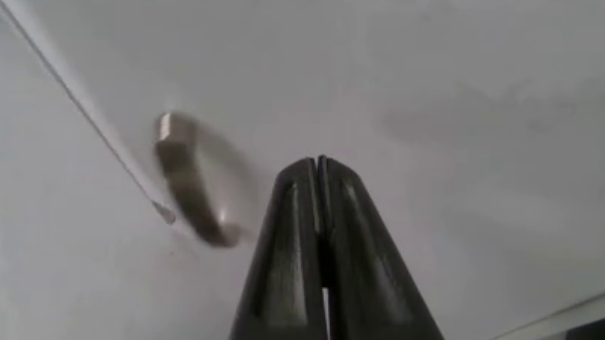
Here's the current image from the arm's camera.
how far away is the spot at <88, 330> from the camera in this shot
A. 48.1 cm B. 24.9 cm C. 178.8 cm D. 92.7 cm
D. 92.7 cm
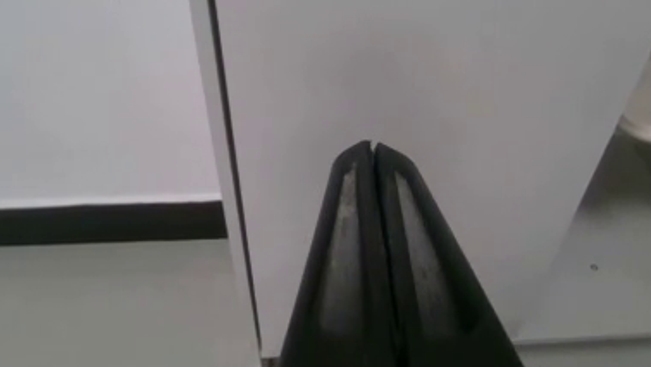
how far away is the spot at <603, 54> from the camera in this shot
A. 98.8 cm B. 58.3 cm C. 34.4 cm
C. 34.4 cm
